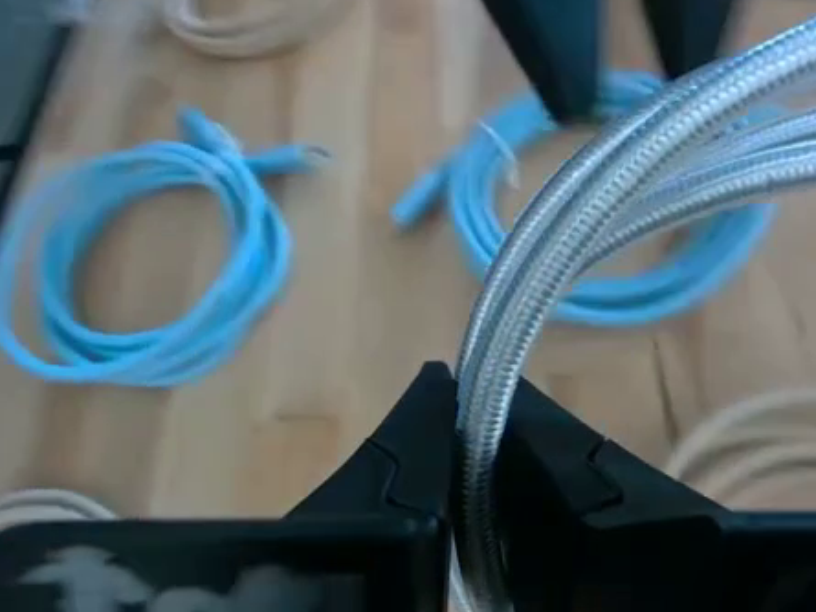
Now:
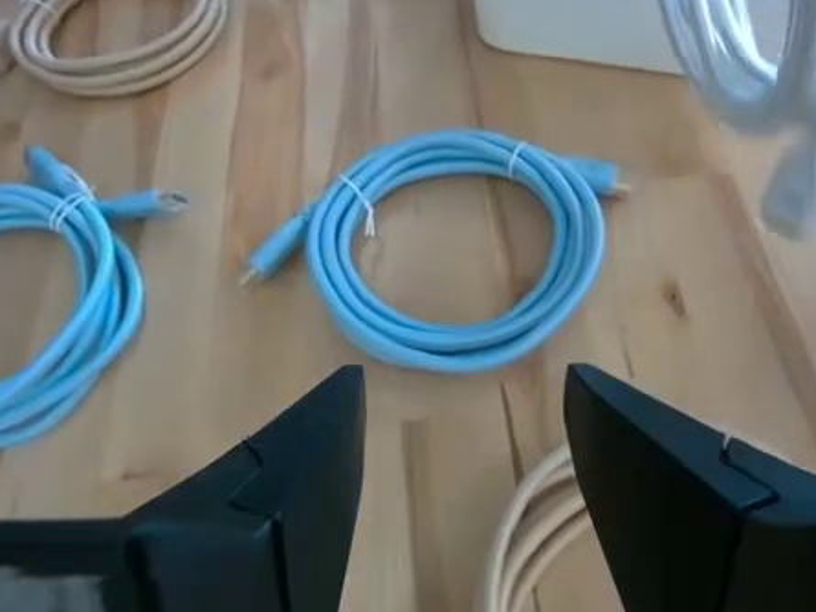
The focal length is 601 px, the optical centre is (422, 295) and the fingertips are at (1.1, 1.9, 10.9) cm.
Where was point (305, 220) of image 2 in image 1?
[445, 175]
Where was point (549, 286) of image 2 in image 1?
[707, 243]
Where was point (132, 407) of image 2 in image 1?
[283, 352]
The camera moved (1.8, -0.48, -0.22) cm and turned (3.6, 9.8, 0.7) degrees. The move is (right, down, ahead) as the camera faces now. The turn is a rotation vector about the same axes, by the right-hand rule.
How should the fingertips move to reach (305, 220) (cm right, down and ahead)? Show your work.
Same point in image 1: (445, 175)
Lens distortion: small
Without the rotation = (445, 175) rotated by (-3.6, -9.8, -0.7) degrees = (341, 213)
Shift in x = 341 - 305 = 36 px
Pixels from centre = 341 - 422 = -81 px
Depth = (focal length · move right - pixels from centre · move ahead) / shift = (601 · 1.8 - (-81) · (-0.22)) / 36 = (1081.8 - 17.82) / 36 = 1063.98 / 36 = 29.6 cm
Right of the camera = (x - centre x) · depth / focal length = (305 - 422) · 29.6 / 601 = -5.8 cm
Down from the camera = (y - centre y) · depth / focal length = (220 - 295) · 29.6 / 601 = -3.7 cm
From the fingertips = (right, down, depth) - fingertips = (-5.8, -3.7, 29.6) - (1.1, 1.9, 10.9) = (-6.9, -5.6, 18.7) cm
Between the fingers? no
